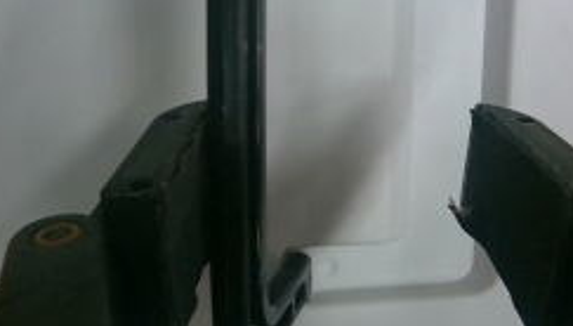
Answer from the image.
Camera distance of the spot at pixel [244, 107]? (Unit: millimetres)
That's 78 mm.
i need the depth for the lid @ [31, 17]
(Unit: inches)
Somewhere near 4.8 in.
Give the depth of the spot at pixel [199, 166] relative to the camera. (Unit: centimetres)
Roughly 8.3 cm.
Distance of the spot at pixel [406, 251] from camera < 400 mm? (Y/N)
Y
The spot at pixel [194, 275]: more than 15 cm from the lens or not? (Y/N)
N
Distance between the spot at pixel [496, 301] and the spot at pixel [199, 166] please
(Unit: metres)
Roughly 0.109 m in a straight line.
